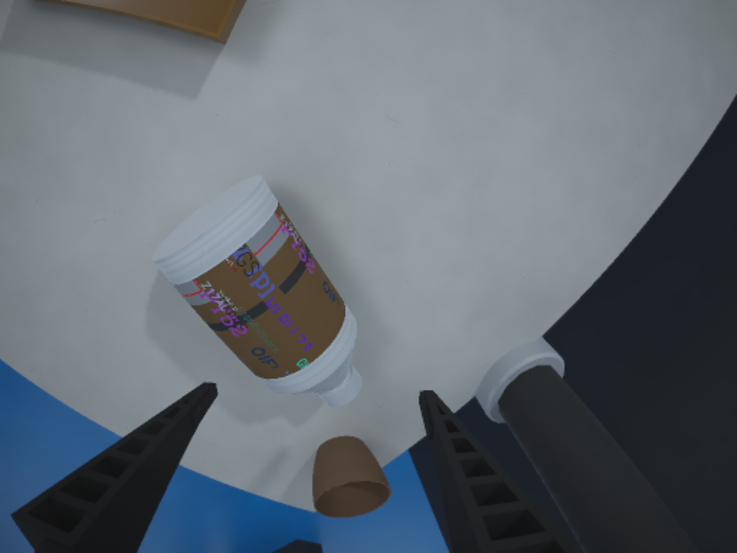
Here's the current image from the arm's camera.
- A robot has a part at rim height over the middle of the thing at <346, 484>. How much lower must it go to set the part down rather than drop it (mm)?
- approximately 53 mm
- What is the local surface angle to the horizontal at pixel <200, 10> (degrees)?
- approximately 0 degrees
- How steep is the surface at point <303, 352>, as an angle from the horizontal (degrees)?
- approximately 13 degrees
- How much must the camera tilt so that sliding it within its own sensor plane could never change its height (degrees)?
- approximately 31 degrees
